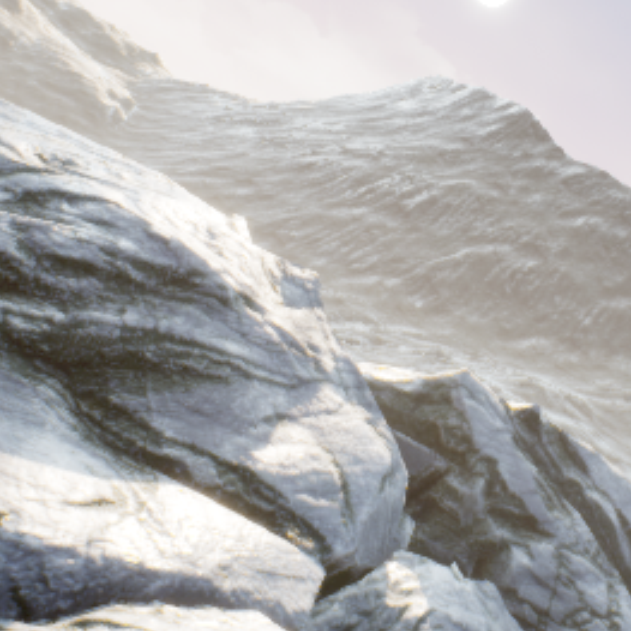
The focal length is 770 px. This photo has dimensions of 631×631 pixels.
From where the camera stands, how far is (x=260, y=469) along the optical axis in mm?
15842

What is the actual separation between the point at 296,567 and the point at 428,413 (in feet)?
39.2

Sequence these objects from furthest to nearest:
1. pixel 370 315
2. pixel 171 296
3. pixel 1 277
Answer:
pixel 370 315
pixel 171 296
pixel 1 277

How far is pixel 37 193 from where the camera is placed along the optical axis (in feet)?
56.0

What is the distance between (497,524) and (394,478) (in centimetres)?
514

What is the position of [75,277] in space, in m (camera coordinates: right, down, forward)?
(-4.33, -0.91, 16.18)

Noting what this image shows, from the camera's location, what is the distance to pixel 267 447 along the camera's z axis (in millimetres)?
16585

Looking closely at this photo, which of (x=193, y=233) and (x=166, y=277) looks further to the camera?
(x=193, y=233)

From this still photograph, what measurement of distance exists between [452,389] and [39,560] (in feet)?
52.5

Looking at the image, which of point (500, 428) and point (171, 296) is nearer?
point (171, 296)

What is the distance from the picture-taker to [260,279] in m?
21.0

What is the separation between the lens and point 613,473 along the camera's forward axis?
25678 millimetres

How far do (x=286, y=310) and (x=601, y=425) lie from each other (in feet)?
180

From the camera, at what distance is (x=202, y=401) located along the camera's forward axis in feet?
54.7

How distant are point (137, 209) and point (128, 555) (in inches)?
361

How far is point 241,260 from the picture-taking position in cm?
2057

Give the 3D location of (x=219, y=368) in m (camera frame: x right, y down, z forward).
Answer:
(-1.79, 0.92, 17.50)

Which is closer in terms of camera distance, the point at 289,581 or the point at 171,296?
the point at 289,581

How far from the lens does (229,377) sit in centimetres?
1751

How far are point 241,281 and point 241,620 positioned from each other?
920cm

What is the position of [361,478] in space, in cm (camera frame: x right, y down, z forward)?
(114, 325, 1740)

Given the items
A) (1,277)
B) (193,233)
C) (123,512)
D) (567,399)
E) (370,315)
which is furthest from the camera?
(370,315)

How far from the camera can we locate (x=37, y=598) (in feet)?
35.4
